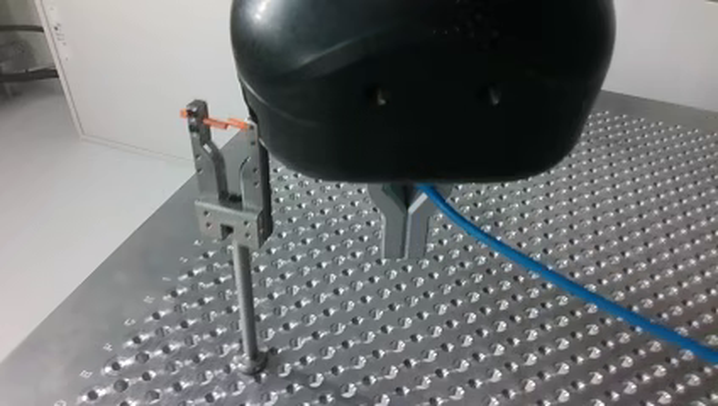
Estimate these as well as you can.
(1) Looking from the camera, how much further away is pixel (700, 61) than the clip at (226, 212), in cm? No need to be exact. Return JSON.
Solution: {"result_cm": 78}
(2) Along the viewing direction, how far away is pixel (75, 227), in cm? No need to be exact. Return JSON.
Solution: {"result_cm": 137}
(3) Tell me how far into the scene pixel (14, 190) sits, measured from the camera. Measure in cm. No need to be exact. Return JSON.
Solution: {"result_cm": 146}
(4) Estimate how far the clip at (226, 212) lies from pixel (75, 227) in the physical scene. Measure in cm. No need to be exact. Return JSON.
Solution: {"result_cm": 134}
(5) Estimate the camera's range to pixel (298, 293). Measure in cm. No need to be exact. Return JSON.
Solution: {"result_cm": 35}
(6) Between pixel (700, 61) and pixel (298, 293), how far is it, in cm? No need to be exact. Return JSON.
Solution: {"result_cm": 102}
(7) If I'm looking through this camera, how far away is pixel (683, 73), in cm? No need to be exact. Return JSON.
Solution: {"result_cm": 102}
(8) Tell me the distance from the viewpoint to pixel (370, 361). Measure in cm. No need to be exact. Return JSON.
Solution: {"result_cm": 32}
